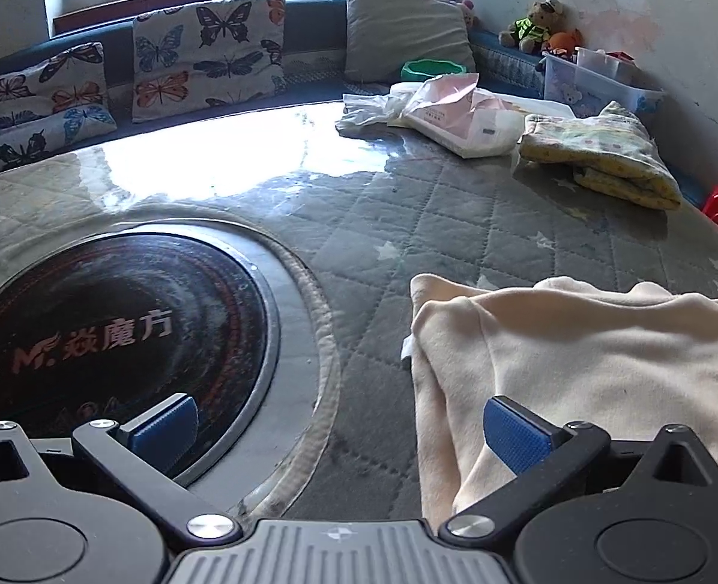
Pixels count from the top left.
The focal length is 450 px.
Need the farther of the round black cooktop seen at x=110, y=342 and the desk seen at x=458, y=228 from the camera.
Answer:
desk
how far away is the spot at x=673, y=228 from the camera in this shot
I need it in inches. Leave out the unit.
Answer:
14.8
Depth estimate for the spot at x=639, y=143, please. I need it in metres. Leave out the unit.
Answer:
0.437
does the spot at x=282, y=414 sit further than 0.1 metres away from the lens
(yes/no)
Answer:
yes
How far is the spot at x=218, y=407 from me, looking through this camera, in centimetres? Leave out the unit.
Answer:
21.5
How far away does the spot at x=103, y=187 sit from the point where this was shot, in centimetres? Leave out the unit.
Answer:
38.0
